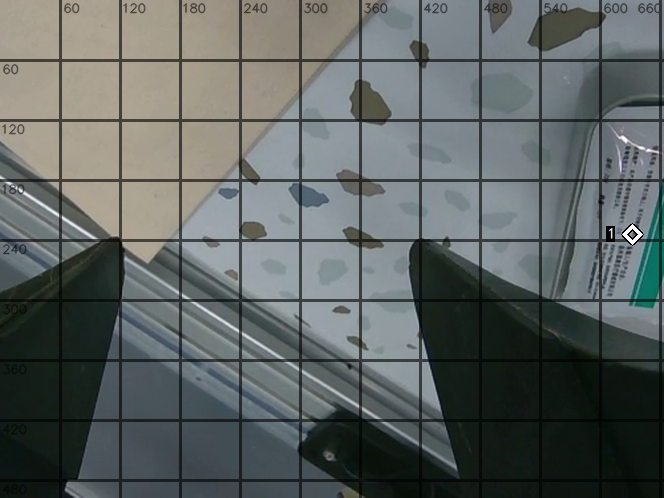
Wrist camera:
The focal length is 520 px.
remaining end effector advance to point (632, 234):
2 cm.
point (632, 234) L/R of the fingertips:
Right.
